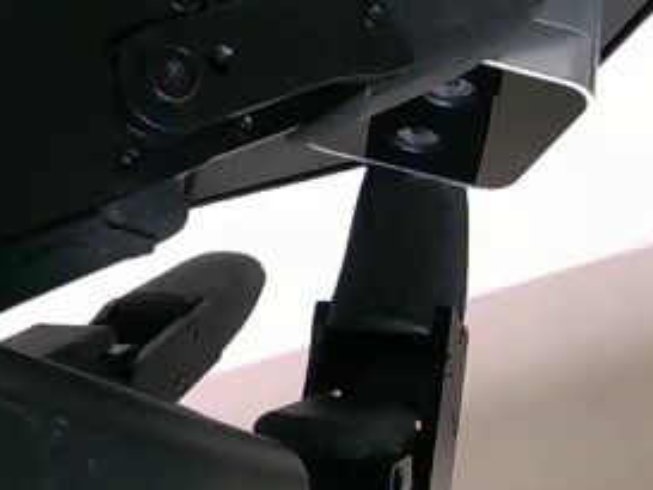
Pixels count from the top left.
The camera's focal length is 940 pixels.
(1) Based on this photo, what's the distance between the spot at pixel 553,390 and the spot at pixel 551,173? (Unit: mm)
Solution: The straight-line distance between the spot at pixel 553,390 and the spot at pixel 551,173 is 726mm.
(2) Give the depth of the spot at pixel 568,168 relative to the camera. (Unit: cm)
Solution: Looking through the camera, the spot at pixel 568,168 is about 44.8cm away.
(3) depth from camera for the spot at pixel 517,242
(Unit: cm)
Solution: From the lens, the spot at pixel 517,242 is about 59.5cm away.
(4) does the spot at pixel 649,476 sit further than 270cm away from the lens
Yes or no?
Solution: No
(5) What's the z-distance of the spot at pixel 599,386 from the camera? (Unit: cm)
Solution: The estimated depth of the spot at pixel 599,386 from the camera is 113.9cm.
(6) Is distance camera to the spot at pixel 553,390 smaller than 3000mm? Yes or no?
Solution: Yes
